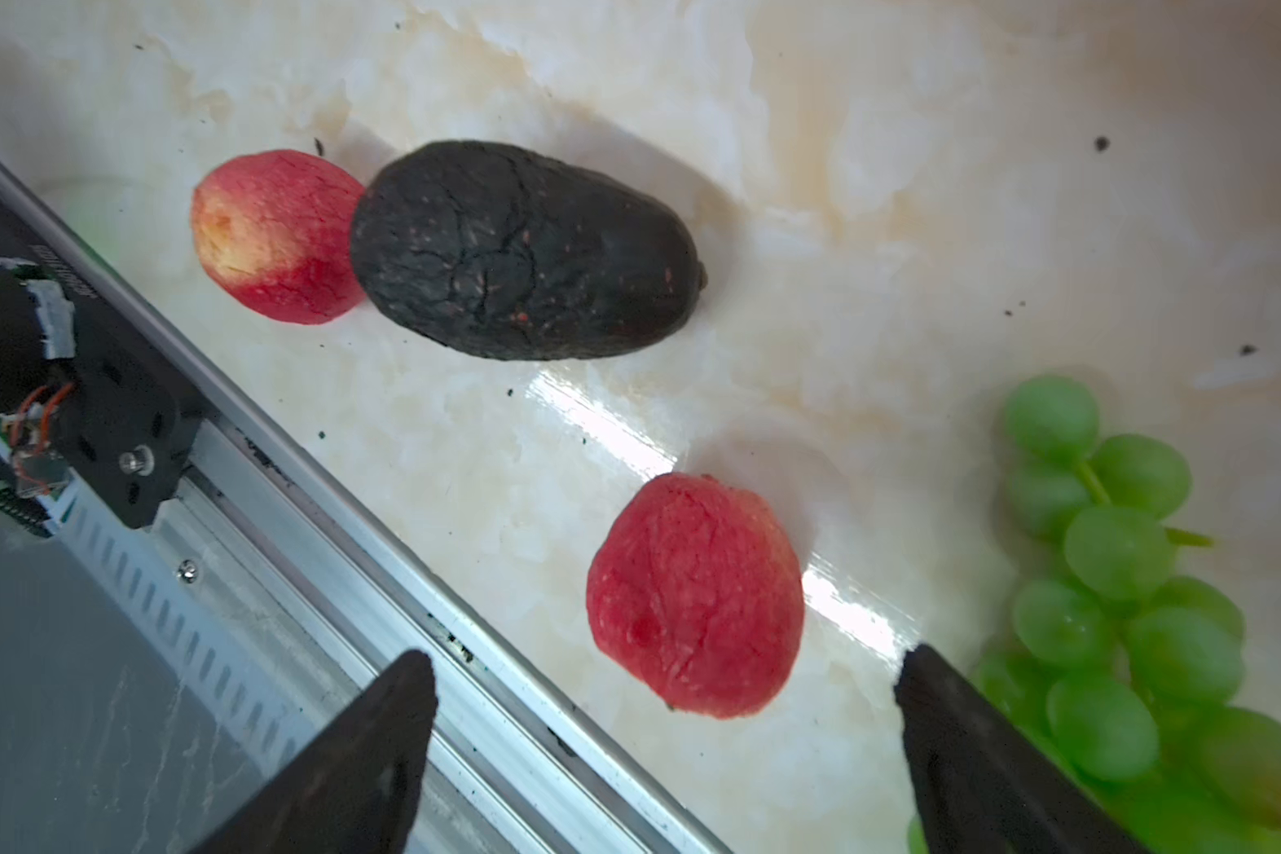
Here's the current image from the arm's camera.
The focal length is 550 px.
In the real world, how wide is the avocado?
=> 5.0 cm.
Sanity check: how long is the avocado really?
=> 8.6 cm.
the avocado or the red apple near (x=278, y=200) nearer to camera
=> The avocado.
